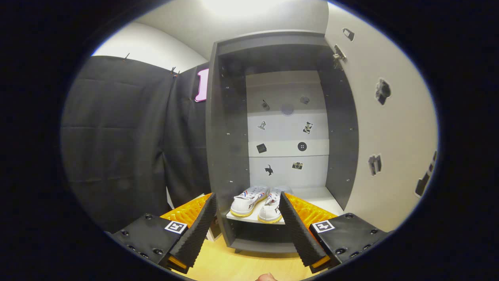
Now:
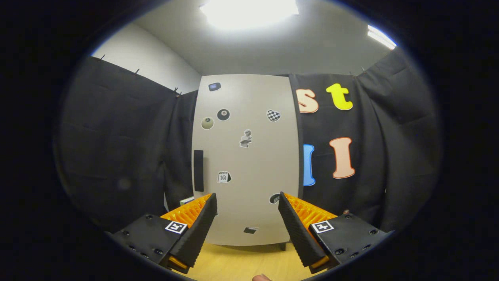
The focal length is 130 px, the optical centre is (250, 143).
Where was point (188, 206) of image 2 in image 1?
on the gripper
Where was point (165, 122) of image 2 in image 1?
[161, 105]
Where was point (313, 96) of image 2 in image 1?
hidden
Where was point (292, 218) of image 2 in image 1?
on the gripper
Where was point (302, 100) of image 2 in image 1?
hidden
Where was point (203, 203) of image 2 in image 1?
on the gripper
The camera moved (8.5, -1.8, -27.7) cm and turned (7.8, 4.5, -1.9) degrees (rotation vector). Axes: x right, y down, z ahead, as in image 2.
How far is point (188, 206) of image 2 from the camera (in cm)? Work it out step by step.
Match in image 1: it moves with the camera, so can't triangulate
Depth ≈ 10.1 cm
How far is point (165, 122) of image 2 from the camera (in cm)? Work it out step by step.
Match in image 1: (161, 105)
Lens distortion: too large to triangulate
Depth ≈ 105.4 cm
